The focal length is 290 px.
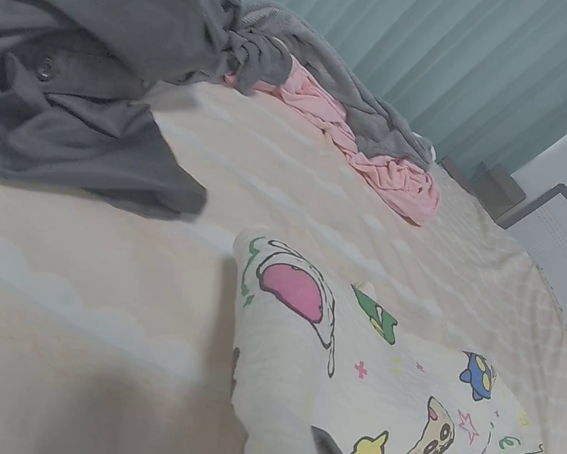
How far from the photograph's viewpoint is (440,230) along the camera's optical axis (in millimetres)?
542

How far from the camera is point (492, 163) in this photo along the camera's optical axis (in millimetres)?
1520

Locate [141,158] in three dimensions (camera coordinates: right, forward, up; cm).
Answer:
(-7.9, 15.7, 4.0)

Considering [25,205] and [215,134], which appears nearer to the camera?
[25,205]

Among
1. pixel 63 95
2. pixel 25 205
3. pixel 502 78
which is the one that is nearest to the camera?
pixel 25 205

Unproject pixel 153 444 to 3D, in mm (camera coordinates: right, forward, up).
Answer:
(-52, 88, -82)

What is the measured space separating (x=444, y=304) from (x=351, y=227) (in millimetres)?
173

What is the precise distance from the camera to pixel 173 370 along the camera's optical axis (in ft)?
0.37

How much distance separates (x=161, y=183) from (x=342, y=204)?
209 mm

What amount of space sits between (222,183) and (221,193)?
0.039 ft

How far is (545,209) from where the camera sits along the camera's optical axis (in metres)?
1.18

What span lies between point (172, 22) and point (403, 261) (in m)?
0.32

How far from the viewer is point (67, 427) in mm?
75

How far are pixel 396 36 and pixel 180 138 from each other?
132.0 cm

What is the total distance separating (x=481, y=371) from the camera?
17.6 cm

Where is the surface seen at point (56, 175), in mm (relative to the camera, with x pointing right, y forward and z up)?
(-115, 128, 30)

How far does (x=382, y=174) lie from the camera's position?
1.350 ft

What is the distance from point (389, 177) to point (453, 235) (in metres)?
0.31

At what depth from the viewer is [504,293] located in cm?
63.3

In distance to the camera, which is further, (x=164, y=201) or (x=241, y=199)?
(x=241, y=199)

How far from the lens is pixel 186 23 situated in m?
0.18

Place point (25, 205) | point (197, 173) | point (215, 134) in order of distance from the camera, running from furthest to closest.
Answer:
point (215, 134) > point (197, 173) > point (25, 205)

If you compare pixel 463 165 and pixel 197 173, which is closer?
pixel 197 173
